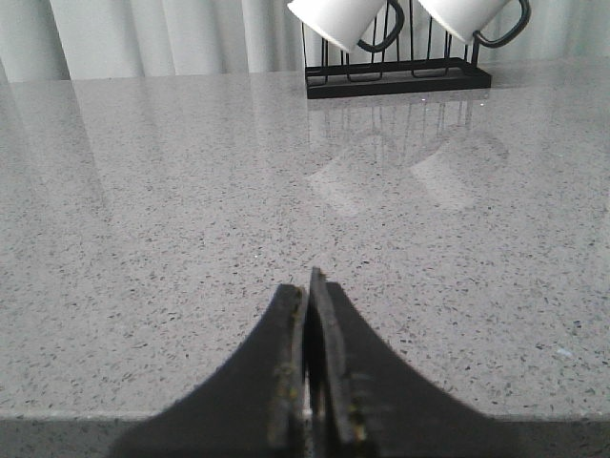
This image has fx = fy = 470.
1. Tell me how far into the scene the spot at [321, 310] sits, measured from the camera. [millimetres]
102 millimetres.
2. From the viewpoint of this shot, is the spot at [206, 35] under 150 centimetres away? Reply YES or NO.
YES.
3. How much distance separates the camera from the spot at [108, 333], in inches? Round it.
9 inches.
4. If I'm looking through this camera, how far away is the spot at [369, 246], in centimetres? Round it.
28 centimetres.
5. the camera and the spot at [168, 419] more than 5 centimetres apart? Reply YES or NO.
YES.
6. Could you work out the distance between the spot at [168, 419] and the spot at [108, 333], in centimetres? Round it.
18 centimetres.
